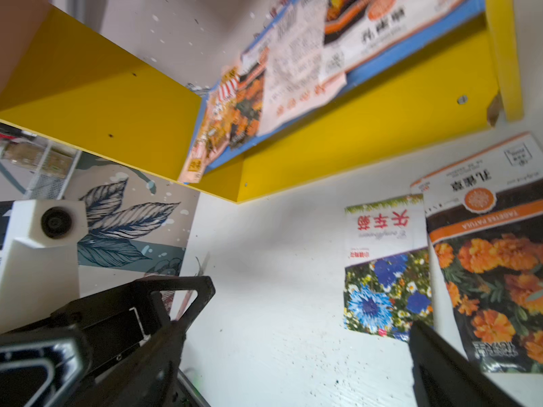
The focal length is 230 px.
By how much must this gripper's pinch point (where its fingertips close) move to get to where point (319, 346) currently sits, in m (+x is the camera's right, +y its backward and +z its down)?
(0.055, -0.206, 0.127)

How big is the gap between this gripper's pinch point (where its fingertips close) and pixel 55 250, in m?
0.188

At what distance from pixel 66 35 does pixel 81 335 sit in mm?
500

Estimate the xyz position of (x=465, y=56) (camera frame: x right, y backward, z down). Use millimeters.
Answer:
(221, -237, -157)

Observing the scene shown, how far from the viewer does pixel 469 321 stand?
18.6 centimetres

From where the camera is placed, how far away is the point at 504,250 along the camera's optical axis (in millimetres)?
181

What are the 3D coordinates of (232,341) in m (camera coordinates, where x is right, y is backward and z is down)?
(-0.071, -0.450, 0.245)

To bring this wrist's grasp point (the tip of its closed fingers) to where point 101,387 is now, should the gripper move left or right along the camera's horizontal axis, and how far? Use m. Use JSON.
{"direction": "left", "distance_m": 0.058}

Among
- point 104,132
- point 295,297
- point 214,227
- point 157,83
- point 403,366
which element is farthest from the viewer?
point 214,227

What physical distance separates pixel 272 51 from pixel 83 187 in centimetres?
66.8

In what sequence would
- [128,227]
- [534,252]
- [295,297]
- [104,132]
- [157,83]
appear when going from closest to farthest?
[534,252], [295,297], [104,132], [157,83], [128,227]

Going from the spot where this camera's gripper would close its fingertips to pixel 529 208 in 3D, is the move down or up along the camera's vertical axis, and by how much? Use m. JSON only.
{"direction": "up", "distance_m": 0.045}

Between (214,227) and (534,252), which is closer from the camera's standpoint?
(534,252)

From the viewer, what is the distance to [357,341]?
0.264m

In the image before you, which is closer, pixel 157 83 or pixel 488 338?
pixel 488 338

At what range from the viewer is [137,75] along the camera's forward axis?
1.535 ft

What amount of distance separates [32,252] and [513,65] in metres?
0.361

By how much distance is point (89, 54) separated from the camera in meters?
0.424

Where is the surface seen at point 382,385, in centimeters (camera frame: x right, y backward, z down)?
(11.8, -23.2, 17.9)

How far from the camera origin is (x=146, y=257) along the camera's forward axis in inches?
30.01

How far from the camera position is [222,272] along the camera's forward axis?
55.1cm

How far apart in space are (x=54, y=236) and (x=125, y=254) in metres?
0.634

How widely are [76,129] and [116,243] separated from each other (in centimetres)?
41.4

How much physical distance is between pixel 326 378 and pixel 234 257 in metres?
0.299

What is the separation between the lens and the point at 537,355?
152 millimetres

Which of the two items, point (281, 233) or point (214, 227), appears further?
point (214, 227)

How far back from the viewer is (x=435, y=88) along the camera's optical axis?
256 mm
